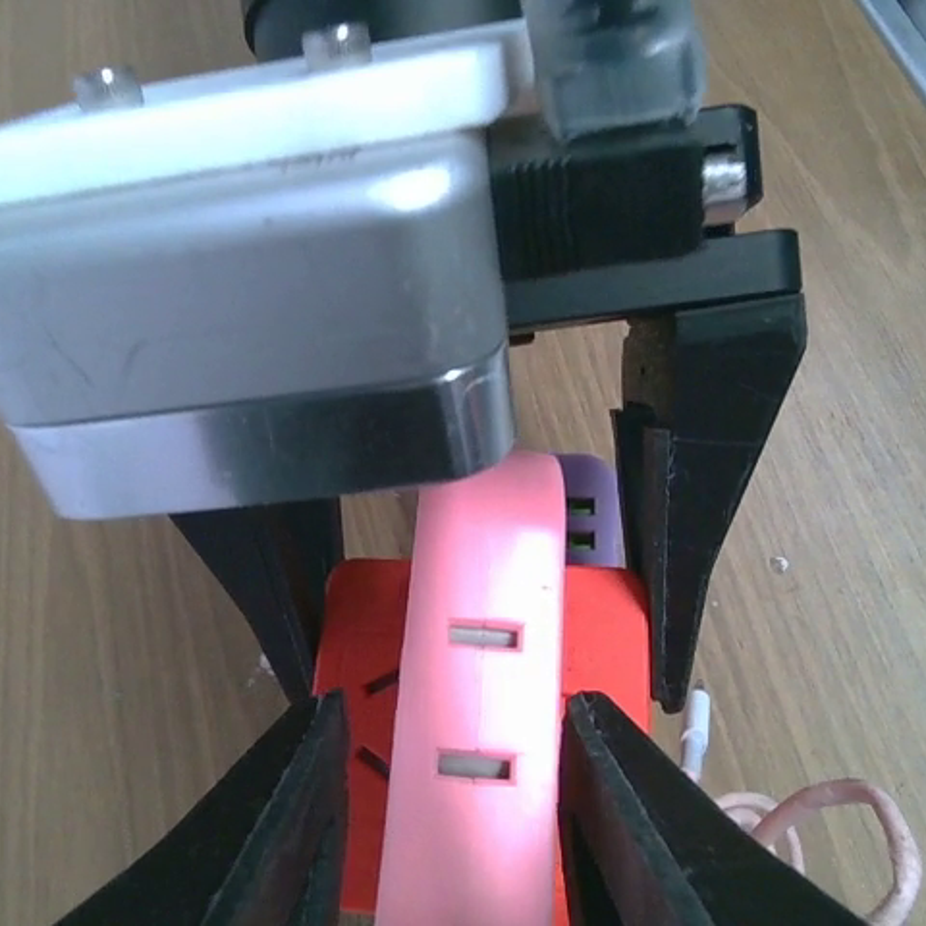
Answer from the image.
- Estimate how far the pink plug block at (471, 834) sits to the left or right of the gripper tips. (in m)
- Measured left/right from the fingertips, the pink plug block at (471, 834) sits 0.003 metres to the right.
